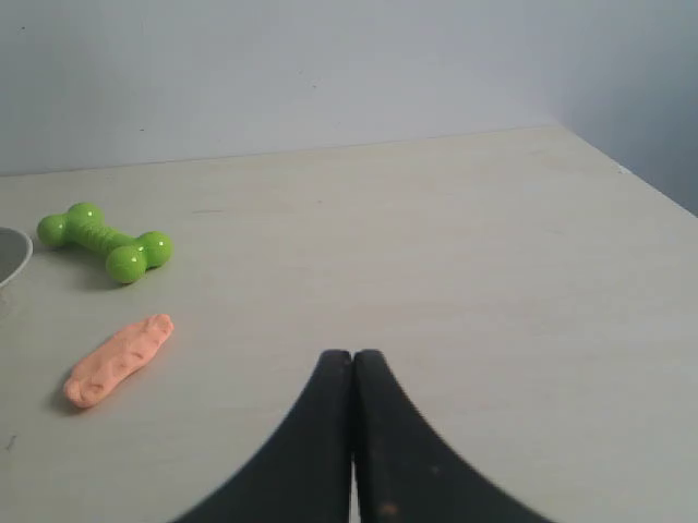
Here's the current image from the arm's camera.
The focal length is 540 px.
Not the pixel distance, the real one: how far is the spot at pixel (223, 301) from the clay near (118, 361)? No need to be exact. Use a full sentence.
Measured point to point, the spot at pixel (223, 301) and the clay near (118, 361) are 94 millimeters apart.
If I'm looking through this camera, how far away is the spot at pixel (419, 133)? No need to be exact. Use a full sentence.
The distance from the camera to the spot at pixel (419, 133) is 699 millimeters.
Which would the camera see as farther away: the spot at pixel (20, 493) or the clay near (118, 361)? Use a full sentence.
Between the spot at pixel (20, 493) and the clay near (118, 361), the object deeper in the scene is the clay near (118, 361).
